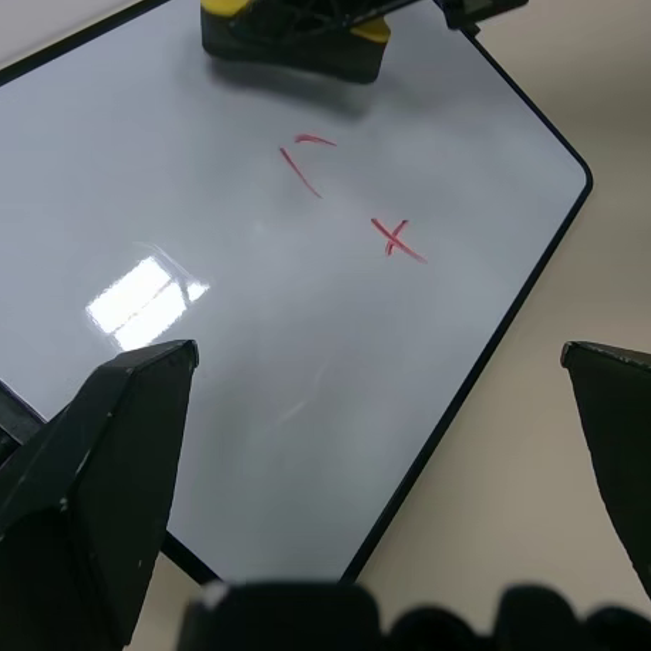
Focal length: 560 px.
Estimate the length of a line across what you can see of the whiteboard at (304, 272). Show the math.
True size ≈ 17.1 cm
Edge pixels: (61, 57), (456, 406)
Size in the image = sqrt((456 - 61)^2 + (406 - 57)^2) = 527 px
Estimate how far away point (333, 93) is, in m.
0.212
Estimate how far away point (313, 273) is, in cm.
18.8
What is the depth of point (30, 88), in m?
0.162
